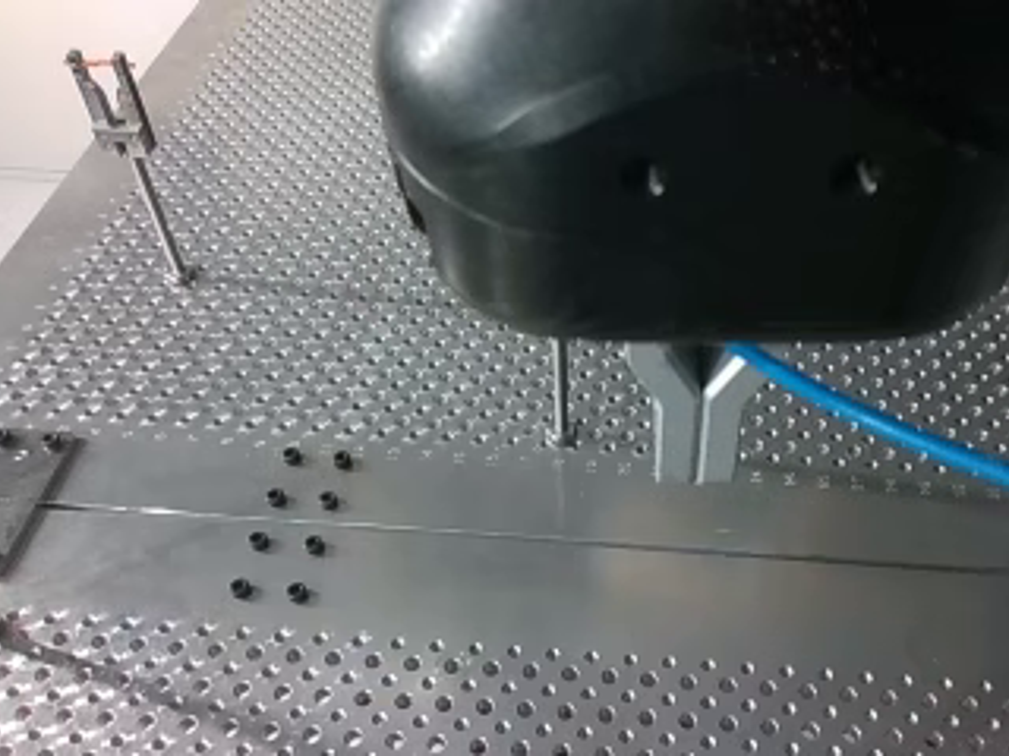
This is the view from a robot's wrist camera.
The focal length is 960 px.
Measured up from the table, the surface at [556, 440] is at 0 mm.
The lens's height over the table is 450 mm.
